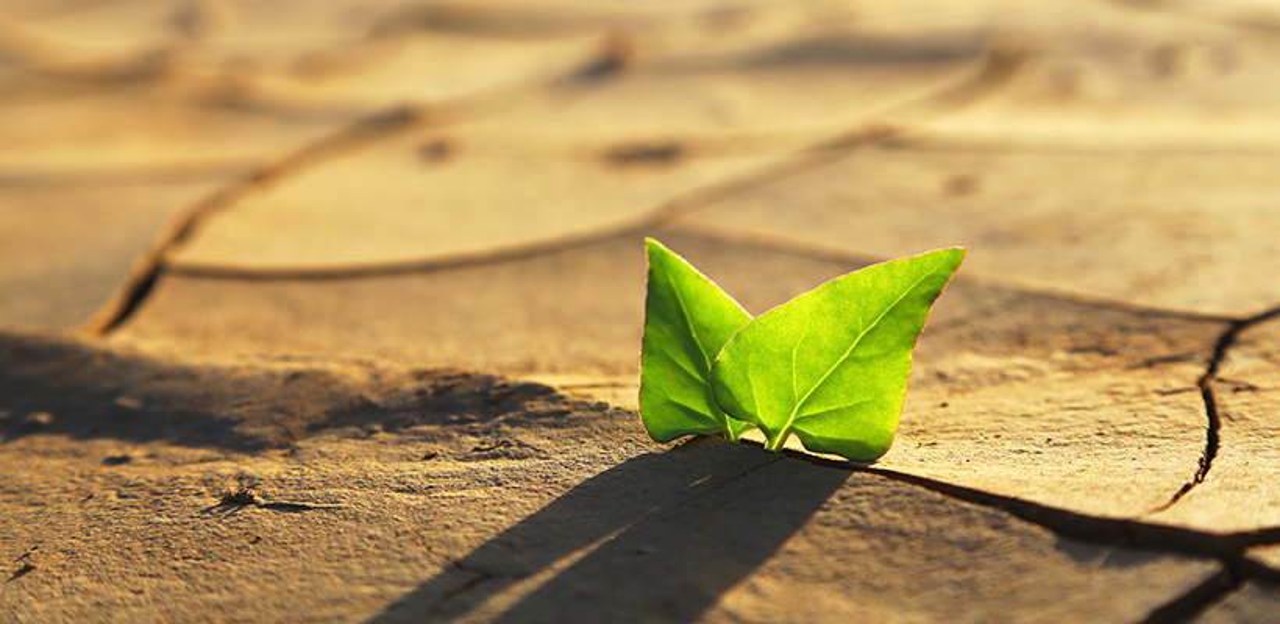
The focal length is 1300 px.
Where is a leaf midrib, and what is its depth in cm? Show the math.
Position in the image: (848, 351)
Edges: (782, 431), (931, 270)
Apparent size = sqrt((931 - 782)**2 + (431 - 270)**2) = 219 px
Real size ~ 3.7 cm
Distance = focal length * real size / apparent size = 1300 * 3.7 / 219 = 22.0 cm
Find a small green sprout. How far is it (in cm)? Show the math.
Position in the image: (787, 354)
Edges: (640, 370), (915, 342)
Apparent size = sqrt((915 - 640)**2 + (370 - 342)**2) = 276 px
Real size ~ 4.7 cm
Distance = focal length * real size / apparent size = 1300 * 4.7 / 276 = 22.1 cm
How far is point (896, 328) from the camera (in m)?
0.213
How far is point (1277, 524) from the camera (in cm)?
19.7
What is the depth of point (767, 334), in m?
0.217
